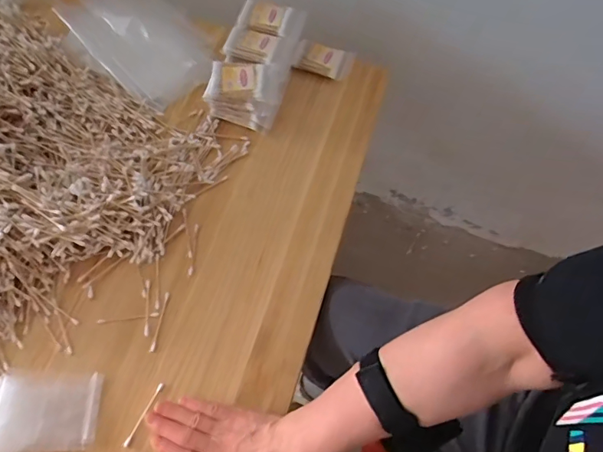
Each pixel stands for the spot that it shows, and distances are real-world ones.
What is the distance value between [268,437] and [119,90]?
47.5 cm

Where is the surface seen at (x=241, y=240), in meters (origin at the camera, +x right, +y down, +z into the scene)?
(-0.074, 0.019, 0.532)

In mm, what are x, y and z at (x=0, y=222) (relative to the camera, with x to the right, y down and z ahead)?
(-320, -4, 429)

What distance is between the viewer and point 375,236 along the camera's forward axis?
96.3cm

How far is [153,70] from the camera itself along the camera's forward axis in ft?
1.907

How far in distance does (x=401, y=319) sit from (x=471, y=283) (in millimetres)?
522

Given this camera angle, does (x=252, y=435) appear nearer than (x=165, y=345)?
Yes

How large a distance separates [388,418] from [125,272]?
1.042 feet

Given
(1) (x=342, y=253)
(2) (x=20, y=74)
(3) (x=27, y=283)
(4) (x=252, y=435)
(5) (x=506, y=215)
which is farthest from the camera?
(1) (x=342, y=253)

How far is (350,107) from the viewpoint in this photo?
23.15 inches

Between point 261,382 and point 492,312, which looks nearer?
point 492,312

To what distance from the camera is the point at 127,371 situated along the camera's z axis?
0.445 meters

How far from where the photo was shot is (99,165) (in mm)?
509

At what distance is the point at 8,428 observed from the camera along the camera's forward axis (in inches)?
15.04

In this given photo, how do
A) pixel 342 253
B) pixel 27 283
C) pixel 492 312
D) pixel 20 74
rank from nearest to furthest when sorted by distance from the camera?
pixel 492 312 < pixel 27 283 < pixel 20 74 < pixel 342 253

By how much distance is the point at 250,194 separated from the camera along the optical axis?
1.812 ft

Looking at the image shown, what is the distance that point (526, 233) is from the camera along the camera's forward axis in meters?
0.895

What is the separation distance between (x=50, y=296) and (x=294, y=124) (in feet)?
1.185

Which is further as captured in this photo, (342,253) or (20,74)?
(342,253)

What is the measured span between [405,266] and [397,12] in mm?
554

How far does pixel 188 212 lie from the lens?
531 mm

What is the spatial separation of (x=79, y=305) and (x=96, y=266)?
0.047 meters

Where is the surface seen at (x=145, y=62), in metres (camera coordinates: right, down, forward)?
(-0.211, -0.219, 0.577)
